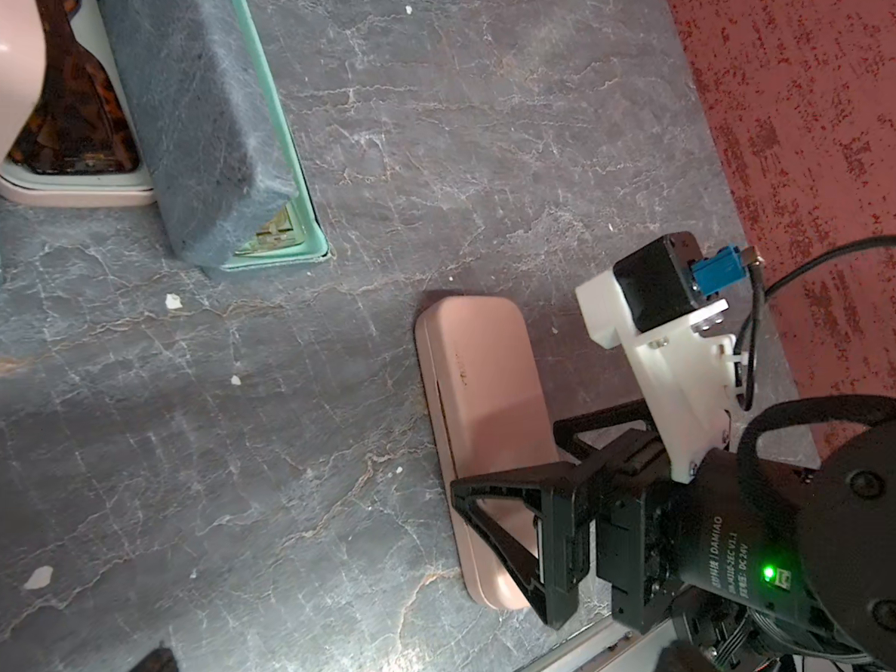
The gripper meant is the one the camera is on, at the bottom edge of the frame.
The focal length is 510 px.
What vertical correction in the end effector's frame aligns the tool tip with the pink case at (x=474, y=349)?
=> down 27 mm
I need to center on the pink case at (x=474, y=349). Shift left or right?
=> right
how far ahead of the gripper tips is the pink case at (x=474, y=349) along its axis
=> approximately 204 mm
